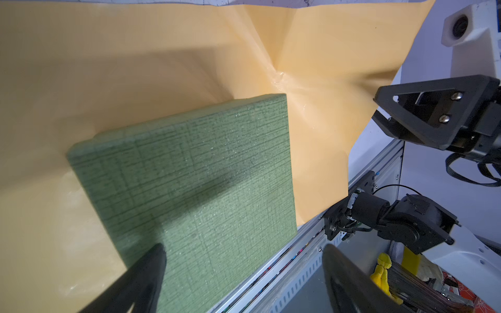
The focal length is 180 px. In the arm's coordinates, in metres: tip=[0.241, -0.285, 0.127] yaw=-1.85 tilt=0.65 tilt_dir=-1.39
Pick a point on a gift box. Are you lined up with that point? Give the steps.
Gift box: at (190, 175)
Spot straight below the gripper: (220, 224)
Error right in the image ≈ -0.019 m
Error up in the image ≈ 0.036 m
Image right, in the arm's axes = (cos(yaw), sin(yaw)) = (cos(-1.85), sin(-1.85)) = (-0.276, -0.961)
Image up, in the arm's axes = (-sin(yaw), cos(yaw)) = (0.961, -0.276)
Move = error right × image right + error up × image up = -0.019 × (-0.276, -0.961) + 0.036 × (0.961, -0.276) = (0.040, 0.008) m
New position = tip + move = (0.241, -0.285) + (0.040, 0.008) = (0.281, -0.277) m
Distance to move = √(0.040² + 0.008²) = 0.041 m
Lined up (within 0.02 m)? 0.041 ≥ 0.02, so no
